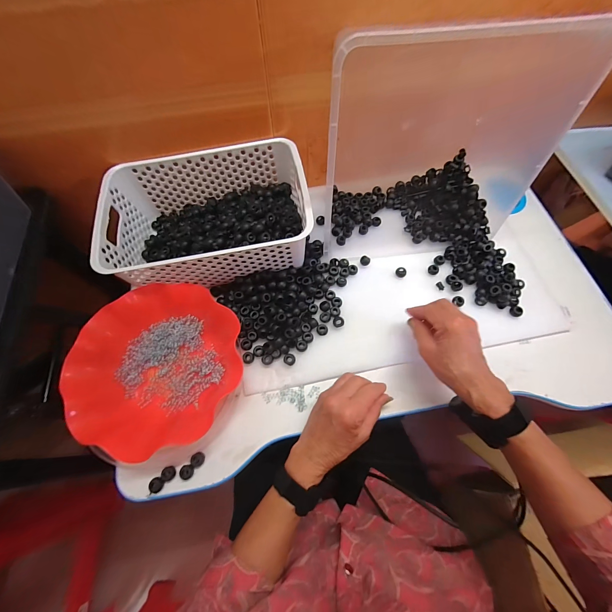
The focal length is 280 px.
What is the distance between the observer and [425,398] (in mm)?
405

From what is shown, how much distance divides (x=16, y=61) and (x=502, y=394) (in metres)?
0.748

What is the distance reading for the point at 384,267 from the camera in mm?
492

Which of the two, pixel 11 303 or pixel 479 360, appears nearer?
pixel 479 360

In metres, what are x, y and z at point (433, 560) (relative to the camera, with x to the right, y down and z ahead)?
(0.170, 0.339, 0.377)

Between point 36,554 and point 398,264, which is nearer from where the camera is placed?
point 398,264

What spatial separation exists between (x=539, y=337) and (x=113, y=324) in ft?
2.154

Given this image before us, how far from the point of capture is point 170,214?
1.782 feet

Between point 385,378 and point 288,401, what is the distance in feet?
0.485

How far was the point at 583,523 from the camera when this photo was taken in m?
0.261

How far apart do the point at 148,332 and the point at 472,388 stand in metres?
0.447

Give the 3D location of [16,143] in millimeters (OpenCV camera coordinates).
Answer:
(-408, -228, 398)

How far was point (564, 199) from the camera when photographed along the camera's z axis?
682 millimetres

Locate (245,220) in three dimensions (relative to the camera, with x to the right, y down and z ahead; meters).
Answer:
(-0.094, -0.133, 0.437)

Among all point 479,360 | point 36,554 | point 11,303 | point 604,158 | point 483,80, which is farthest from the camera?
point 36,554

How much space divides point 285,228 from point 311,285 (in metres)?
0.097

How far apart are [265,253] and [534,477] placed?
406mm

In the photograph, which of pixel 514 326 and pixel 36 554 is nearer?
pixel 514 326

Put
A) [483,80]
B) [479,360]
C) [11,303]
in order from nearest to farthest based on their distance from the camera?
[479,360] < [11,303] < [483,80]

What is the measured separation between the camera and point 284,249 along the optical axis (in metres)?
0.408

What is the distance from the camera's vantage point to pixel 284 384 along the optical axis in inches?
16.60

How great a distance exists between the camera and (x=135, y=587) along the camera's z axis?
0.871m

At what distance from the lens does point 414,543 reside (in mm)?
395
